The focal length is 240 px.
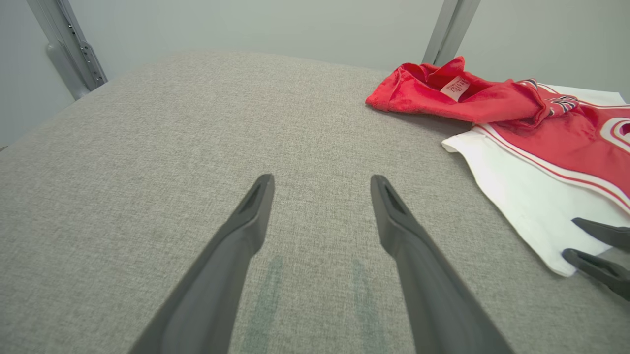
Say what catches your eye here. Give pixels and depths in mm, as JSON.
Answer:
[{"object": "pale wall", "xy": [246, 24], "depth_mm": 616}]

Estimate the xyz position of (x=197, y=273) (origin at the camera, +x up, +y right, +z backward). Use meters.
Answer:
(-0.028, -0.032, -0.062)

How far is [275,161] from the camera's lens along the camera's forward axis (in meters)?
0.195

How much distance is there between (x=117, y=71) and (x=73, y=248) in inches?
33.13

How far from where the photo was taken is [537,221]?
0.568ft

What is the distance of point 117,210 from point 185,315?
0.470 ft

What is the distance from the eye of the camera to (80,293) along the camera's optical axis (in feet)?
0.391

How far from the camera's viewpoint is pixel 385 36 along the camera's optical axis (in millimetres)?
604

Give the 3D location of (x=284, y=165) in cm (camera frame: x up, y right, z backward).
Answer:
(0.1, -2.6, -19.3)

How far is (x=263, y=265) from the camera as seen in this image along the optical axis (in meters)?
0.139

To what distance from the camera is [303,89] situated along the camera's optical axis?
0.286 meters

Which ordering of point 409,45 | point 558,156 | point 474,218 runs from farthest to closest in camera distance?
point 409,45 → point 558,156 → point 474,218

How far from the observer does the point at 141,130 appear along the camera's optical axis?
0.701 feet

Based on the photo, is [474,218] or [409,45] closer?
[474,218]

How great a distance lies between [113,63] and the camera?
0.711 metres

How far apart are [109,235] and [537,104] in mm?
374

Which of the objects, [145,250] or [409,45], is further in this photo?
[409,45]

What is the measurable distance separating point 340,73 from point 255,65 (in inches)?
4.72
